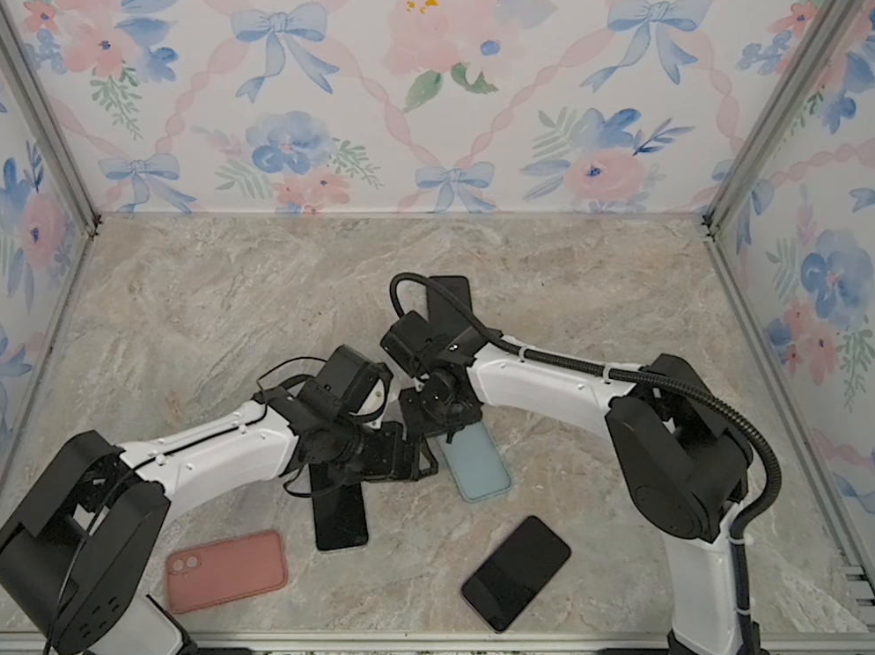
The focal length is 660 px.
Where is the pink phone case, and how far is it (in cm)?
(248, 564), 85.4 cm
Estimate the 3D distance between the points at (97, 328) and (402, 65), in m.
0.650
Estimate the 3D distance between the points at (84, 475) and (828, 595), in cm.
89.8
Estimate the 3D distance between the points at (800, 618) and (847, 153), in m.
0.636
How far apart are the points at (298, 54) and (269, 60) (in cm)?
4.7
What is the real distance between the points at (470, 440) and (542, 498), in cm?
12.5
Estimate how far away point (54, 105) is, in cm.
107.9
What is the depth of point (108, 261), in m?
1.168
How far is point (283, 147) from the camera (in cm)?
115.8
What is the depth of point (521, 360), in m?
0.647
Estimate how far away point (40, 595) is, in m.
0.447
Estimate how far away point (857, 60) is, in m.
0.923
